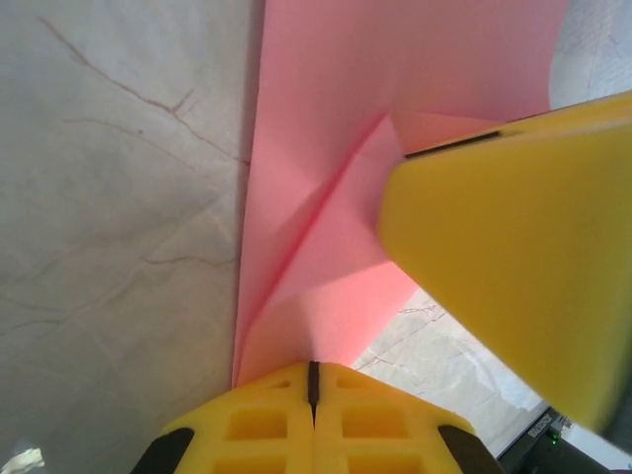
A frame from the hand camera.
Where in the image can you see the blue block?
Not visible.
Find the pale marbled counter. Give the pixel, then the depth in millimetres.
(119, 248), 54 millimetres
